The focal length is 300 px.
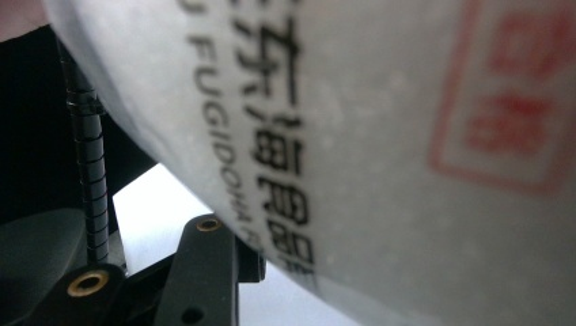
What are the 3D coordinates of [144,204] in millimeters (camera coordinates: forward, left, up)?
(323, 157, -46)

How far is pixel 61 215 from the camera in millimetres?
218

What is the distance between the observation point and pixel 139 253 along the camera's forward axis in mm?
278

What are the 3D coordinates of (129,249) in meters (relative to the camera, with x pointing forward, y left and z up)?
(0.287, 0.154, -0.085)

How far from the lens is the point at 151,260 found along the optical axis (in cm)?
26.7

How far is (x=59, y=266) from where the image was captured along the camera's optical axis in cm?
18.3

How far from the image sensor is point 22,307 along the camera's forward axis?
0.552ft

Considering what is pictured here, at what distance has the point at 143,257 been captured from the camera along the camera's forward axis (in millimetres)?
273

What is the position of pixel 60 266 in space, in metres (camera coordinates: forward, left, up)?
(0.183, 0.142, -0.065)

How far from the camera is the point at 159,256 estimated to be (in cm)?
26.7

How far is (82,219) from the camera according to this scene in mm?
213

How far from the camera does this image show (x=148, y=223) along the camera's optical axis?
30.0cm
